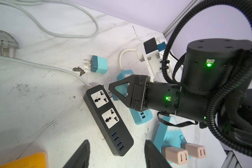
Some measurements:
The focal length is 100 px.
> Would you say the end effector should go up or down, in its camera view, to point directly at the flat orange box at x=16, y=164? Answer in a sentence.
The gripper should go down.
> Operator check: the flat orange box at x=16, y=164 left or right of TCP? Answer in a sentence.
I'd say left.
> Estimate depth: the flat orange box at x=16, y=164. Answer in a sentence.
The camera is 143 mm from the flat orange box at x=16, y=164.
